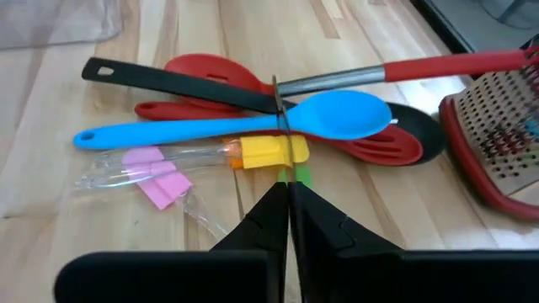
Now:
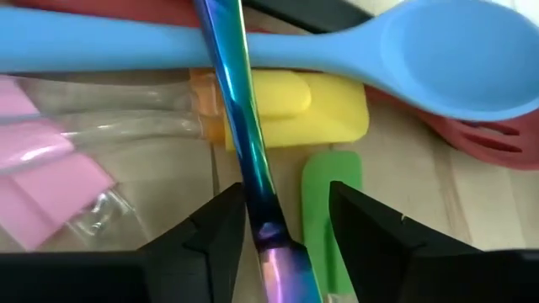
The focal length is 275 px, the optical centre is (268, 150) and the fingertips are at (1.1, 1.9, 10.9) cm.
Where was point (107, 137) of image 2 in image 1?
[189, 166]
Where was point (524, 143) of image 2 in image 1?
[399, 144]
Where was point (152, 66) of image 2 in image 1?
[205, 136]
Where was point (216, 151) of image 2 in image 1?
[236, 172]
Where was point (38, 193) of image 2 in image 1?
[164, 186]
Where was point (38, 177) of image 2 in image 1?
[164, 179]
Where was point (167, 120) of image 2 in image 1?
[213, 159]
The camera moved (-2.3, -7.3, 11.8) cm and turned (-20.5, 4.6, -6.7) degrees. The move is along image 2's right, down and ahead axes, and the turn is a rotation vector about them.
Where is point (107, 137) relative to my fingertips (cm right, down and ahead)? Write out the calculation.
Match in image 1: (189, 166)
Lens distortion: small
Without the rotation = (189, 166) rotated by (20.5, -4.6, 6.7) degrees = (164, 52)
Shift in y = 52 - 137 = -85 px
Pixels from centre = 52 - 150 = -98 px
Depth = (focal length * move down - pixels from centre * move ahead) / shift = (275 * (-7.3) - (-98) * 11.8) / (-85) = (-2007.5 - (-1156.4)) / (-85) = -851.1 / (-85) = 10.0 cm
Right of the camera = (x - centre x) * depth / focal length = (107 - 268) * 10.0 / 275 = -5.9 cm
Down from the camera = (y - centre y) * depth / focal length = (137 - 150) * 10.0 / 275 = -0.5 cm
From the fingertips = (right, down, depth) - fingertips = (-5.9, -0.5, 10.0) - (1.1, 1.9, 10.9) = (-7.0, -2.4, -0.9) cm
Would closing now pinch that exact spot? no
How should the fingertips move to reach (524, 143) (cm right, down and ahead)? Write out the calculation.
Match in image 1: (399, 144)
Lens distortion: small
Without the rotation = (399, 144) rotated by (20.5, -4.6, 6.7) degrees = (386, 58)
Shift in x = 386 - 524 = -138 px
Pixels from centre = 386 - 268 = 118 px
Depth = (focal length * move right - pixels from centre * move ahead) / shift = (275 * (-2.3) - 118 * 11.8) / (-138) = (-632.5 - 1392.4) / (-138) = -2024.9 / (-138) = 14.7 cm
Right of the camera ~ 13.9 cm
Down from the camera ~ -0.4 cm
From the fingertips = (right, down, depth) - fingertips = (13.9, -0.4, 14.7) - (1.1, 1.9, 10.9) = (12.8, -2.3, 3.8) cm
Would closing now pinch that exact spot? no
